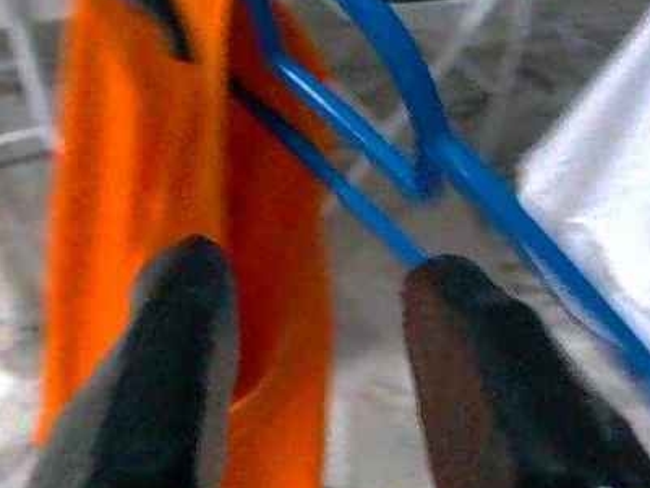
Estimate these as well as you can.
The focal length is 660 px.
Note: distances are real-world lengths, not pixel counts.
est. distance the point at (115, 363) to the point at (574, 187) - 34.4 inches
dist the point at (621, 149) to the point at (412, 57) - 30.3 inches
depth at the point at (574, 187) - 34.2 inches
more distant of the point at (115, 363) / the point at (621, 149) - The point at (621, 149)
greater camera distance (the point at (574, 182), the point at (412, 57)) - The point at (574, 182)
